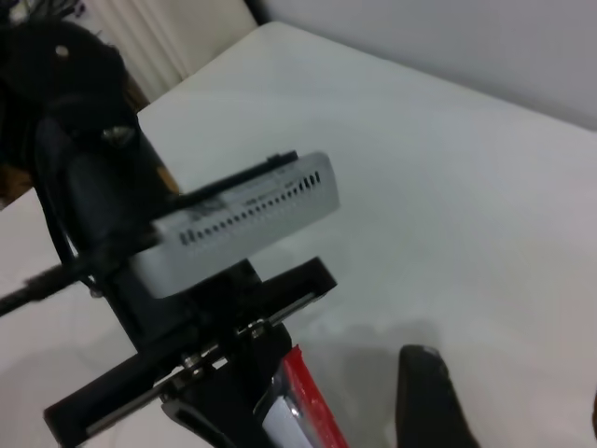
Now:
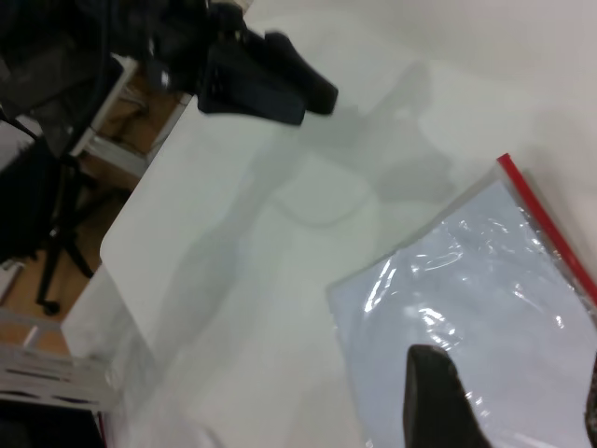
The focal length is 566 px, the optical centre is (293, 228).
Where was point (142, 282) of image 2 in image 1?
out of view
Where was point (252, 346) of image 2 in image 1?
out of view
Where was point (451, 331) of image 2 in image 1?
out of view
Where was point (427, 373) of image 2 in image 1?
on the gripper
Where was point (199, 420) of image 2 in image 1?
out of view
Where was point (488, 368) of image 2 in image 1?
out of view
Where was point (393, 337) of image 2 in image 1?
out of view
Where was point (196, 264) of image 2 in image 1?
out of view
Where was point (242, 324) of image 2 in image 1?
out of view
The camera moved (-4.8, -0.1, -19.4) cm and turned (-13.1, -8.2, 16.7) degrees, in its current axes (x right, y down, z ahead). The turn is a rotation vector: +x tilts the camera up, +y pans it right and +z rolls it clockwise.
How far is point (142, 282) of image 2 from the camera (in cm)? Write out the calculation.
Same point in image 1: out of view, so can't triangulate
Estimated depth ≈ 76.9 cm
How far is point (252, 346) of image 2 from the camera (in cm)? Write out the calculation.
Same point in image 1: out of view, so can't triangulate
Estimated depth ≈ 58.9 cm
